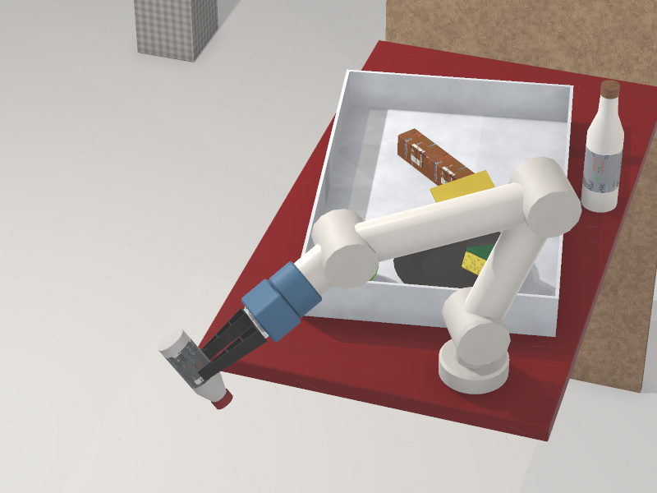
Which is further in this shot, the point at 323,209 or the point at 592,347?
the point at 592,347

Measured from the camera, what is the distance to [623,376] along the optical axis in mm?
4052

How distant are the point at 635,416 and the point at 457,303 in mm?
1288

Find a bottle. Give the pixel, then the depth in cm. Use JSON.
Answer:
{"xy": [191, 366], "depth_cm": 274.2}

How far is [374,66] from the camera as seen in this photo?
357.8 centimetres

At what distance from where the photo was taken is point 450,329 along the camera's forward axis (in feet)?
9.276

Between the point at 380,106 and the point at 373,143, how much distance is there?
11.4cm

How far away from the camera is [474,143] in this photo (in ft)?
11.063

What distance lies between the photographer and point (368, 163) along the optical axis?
10.904 ft

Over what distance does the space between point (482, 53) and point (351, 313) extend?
89.2cm

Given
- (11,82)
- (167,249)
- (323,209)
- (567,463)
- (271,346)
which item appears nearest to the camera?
(271,346)

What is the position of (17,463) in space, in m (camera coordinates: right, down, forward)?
(-0.626, 0.438, 3.901)

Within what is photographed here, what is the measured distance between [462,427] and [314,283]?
1.307m

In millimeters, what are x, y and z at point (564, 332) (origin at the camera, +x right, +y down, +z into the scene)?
(362, 132, 2967)

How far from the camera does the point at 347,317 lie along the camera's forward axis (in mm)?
2992

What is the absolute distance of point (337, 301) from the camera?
9.764 feet

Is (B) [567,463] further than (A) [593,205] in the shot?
Yes

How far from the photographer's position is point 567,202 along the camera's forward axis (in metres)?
2.680
